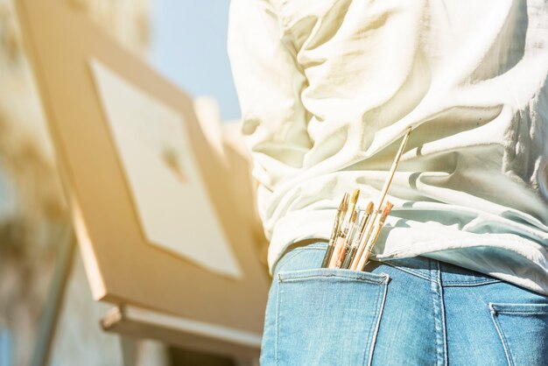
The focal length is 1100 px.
The depth of the surface at [508, 237] is 1.2 m.
The distance separating the surface at [508, 237] and the surface at [364, 48] is roughly 0.3 m.
Between the surface at [540, 209] and the paintbrush at [377, 207], the distance is 0.2 m.
The range from the camera to the paintbrush at [377, 207] is 1.3 m.
The distance from the camera to the surface at [540, 209] is 1.3 m.
From the viewpoint of this photo, the surface at [291, 122] is 1.4 m away.
